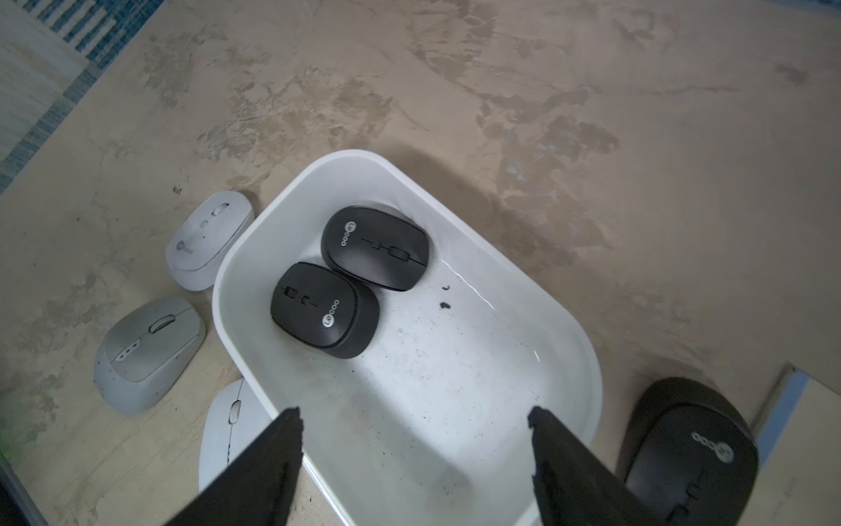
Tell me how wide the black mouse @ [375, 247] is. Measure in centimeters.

5.8 centimetres

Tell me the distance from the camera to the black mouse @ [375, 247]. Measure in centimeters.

24.4 centimetres

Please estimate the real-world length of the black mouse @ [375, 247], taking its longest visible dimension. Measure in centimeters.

9.2 centimetres

